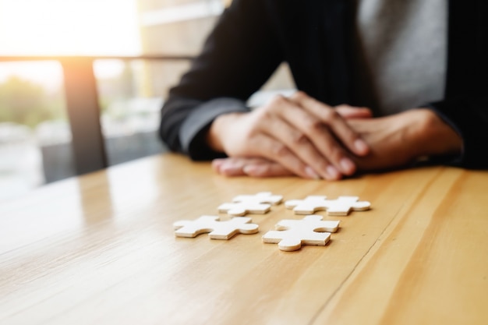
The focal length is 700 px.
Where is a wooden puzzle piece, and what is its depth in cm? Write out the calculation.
Location: (214, 227)
Edges: (174, 227), (258, 226)
Apparent size = sqrt((258 - 174)**2 + (227 - 226)**2) = 84 px
True size ~ 5.8 cm
Distance from the camera = focal length * true size / apparent size = 700 * 5.8 / 84 = 48.3 cm
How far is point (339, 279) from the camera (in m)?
0.41
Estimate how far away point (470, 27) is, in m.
0.72
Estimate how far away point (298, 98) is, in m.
0.64
